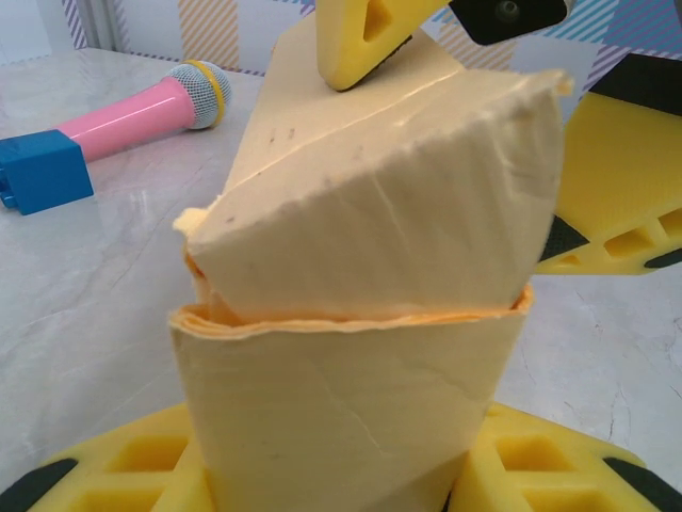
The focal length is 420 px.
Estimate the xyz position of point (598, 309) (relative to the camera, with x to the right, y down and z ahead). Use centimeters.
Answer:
(13.0, 2.6, 20.5)

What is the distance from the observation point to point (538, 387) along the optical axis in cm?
16.4

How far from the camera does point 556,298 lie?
0.210 m

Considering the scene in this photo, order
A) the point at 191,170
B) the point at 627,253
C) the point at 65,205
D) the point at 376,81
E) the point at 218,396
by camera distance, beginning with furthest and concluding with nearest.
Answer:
the point at 191,170 > the point at 65,205 > the point at 627,253 > the point at 376,81 > the point at 218,396

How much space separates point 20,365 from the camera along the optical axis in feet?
0.497

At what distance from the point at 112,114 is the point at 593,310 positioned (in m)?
0.316

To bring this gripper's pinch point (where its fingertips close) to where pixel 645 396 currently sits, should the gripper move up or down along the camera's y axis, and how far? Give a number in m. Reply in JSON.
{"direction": "down", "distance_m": 0.020}

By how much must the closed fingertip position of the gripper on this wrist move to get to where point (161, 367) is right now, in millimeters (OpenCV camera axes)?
(-66, 6, 64)

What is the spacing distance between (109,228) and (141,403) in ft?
0.387

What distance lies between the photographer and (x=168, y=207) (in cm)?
24.7

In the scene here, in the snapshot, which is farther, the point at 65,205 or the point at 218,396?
the point at 65,205

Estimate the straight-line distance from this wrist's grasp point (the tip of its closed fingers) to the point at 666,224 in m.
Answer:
0.097

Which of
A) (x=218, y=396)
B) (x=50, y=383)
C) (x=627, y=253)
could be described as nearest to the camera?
(x=218, y=396)

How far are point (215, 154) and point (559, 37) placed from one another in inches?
16.07

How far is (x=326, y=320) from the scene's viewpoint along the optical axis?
0.050 metres

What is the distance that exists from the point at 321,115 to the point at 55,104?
1.330ft

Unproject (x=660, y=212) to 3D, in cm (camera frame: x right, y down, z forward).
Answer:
(7.8, -1.1, 9.9)

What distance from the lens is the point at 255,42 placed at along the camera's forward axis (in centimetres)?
56.3

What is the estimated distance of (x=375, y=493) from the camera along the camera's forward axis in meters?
0.062

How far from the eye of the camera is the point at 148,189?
26.3 centimetres

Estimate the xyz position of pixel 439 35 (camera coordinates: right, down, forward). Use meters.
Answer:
(0.124, -0.264, 0.495)

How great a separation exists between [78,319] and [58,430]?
0.170ft

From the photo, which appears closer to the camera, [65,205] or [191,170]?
[65,205]

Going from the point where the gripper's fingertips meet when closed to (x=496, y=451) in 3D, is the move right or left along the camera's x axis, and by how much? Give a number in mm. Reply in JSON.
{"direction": "right", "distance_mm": 25}

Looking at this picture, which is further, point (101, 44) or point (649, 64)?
point (101, 44)

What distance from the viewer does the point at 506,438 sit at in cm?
6.8

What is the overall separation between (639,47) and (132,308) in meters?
0.554
